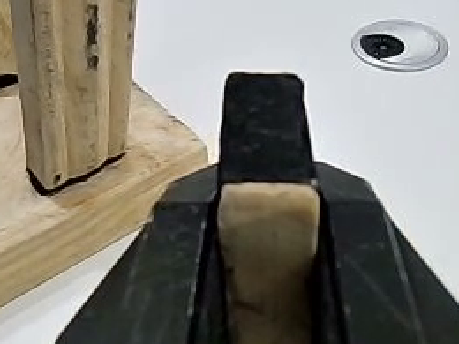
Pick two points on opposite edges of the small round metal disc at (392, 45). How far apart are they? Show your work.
Real size ≈ 5.0 cm
Opposite edges: (352, 45), (447, 45)
Size in pixels = 447 - 352 = 95 px
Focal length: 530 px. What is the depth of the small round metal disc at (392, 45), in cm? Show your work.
Depth = focal length · real size / size in pixels = 530 · 5.0 / 95 = 27.9 cm
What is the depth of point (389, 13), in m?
0.311
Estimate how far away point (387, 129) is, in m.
0.245
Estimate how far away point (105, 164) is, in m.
0.207
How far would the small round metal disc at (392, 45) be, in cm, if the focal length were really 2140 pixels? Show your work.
Depth = focal length · real size / size in pixels = 2140 · 5.0 / 95 = 112.6 cm
